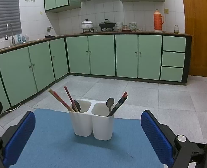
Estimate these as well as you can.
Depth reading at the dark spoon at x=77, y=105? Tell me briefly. The dark spoon at x=77, y=105 sits about 0.45 meters away.
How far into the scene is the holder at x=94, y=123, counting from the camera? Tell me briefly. 0.41 meters or so.
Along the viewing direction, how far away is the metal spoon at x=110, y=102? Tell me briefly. About 0.42 meters.
